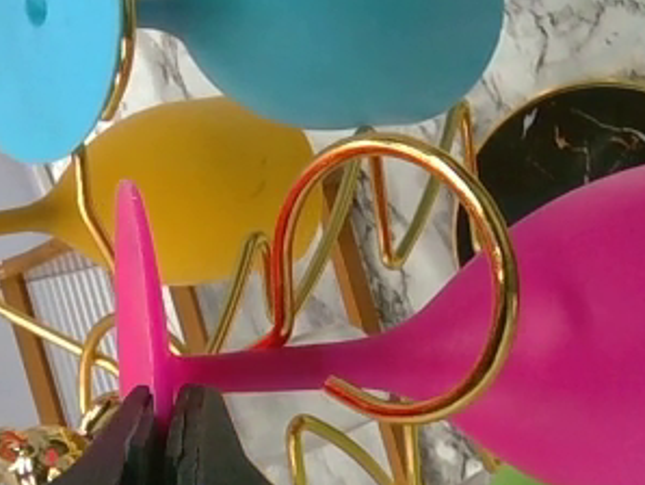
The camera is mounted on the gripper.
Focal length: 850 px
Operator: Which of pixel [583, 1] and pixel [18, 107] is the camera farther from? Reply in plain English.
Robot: It's pixel [583, 1].
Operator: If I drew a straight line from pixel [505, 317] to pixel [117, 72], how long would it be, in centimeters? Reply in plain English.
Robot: Around 10.0cm, point to point.
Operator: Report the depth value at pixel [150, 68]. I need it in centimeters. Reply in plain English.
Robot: Estimated at 65.5cm.
